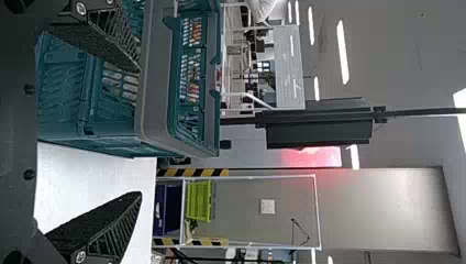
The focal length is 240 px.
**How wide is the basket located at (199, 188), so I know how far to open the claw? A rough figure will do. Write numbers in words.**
twenty centimetres

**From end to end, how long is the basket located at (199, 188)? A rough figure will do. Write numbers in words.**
thirty centimetres

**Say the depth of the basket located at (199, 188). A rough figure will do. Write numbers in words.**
two hundred three centimetres

